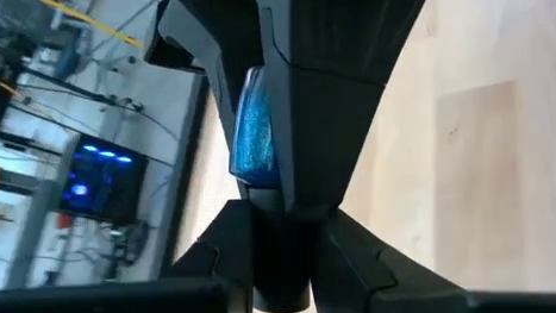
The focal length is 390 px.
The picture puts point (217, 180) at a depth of 17.1 inches.
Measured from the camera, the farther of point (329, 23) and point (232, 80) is point (232, 80).
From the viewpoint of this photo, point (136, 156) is 99.8 inches away.
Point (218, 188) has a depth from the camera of 16.8 inches.
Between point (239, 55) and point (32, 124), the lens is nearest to point (239, 55).
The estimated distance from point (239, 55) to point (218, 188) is 12.6 inches.
